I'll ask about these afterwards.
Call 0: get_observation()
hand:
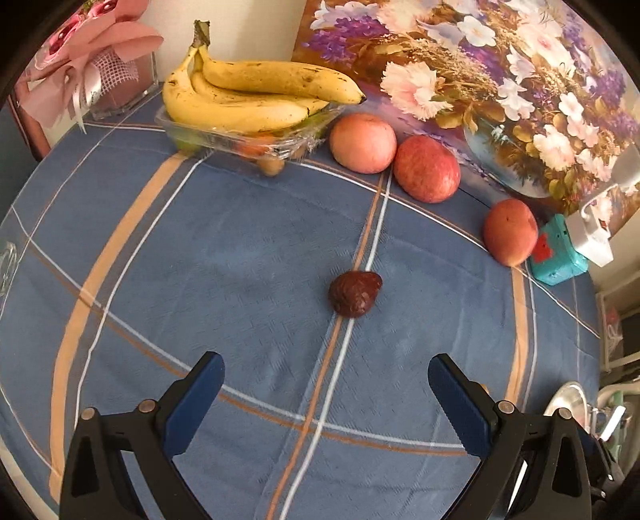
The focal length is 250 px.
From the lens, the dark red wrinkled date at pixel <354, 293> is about 17.3 cm away.
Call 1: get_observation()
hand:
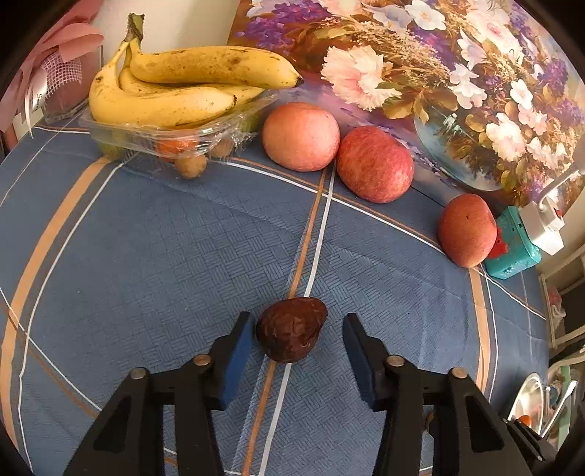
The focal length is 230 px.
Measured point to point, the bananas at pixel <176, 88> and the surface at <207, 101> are 4.6 cm apart.
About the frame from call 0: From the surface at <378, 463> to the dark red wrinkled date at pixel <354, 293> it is 13.9 cm.
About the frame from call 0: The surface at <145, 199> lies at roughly 19.3 cm from the camera.
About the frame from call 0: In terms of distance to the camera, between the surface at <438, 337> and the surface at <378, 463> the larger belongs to the surface at <438, 337>.
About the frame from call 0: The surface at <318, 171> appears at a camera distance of 23.9 cm.
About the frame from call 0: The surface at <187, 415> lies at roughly 6.6 cm from the camera.
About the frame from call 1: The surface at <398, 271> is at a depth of 17.6 cm.
